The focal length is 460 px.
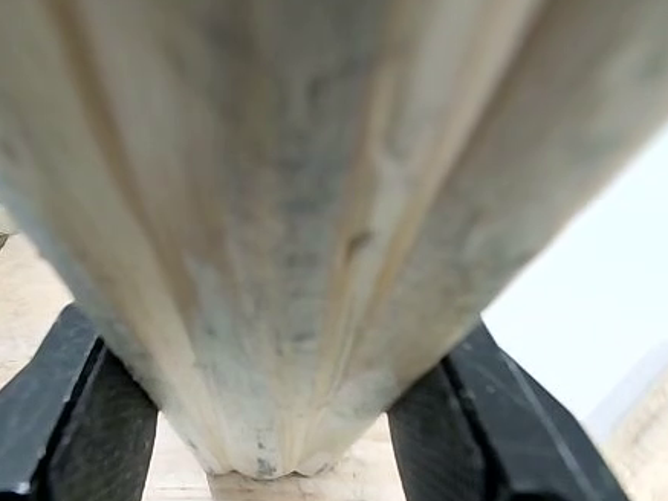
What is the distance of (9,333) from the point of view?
5.51 inches

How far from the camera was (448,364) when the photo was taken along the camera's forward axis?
2.55 inches

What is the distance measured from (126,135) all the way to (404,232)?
0.101 feet

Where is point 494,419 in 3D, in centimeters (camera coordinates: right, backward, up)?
(2.0, -6.1, -2.1)

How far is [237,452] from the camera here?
88 millimetres

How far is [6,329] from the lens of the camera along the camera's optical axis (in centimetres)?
14.1

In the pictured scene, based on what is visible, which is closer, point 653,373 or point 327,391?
point 327,391

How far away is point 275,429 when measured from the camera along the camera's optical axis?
77mm

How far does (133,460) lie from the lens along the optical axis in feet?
0.221

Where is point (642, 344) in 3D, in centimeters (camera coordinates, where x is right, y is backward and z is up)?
(10.7, -17.8, -3.3)

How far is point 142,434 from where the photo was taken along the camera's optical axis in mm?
70

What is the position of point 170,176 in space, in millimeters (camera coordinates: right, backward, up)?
(-16, -44, 7)

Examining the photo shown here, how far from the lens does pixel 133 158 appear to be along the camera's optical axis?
43 mm

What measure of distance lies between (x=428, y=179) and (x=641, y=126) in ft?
0.064

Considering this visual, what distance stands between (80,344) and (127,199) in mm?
27

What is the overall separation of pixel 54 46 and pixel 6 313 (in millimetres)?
147

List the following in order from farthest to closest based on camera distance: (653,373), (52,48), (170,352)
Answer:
(653,373), (170,352), (52,48)

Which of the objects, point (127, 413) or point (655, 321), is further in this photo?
point (655, 321)

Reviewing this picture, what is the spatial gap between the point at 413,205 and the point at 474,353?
0.027 metres

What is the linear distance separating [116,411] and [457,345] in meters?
0.049

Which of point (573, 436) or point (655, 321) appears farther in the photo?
point (655, 321)

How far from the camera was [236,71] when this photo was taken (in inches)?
1.50

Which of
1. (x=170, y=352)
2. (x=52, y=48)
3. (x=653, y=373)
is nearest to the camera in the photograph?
(x=52, y=48)
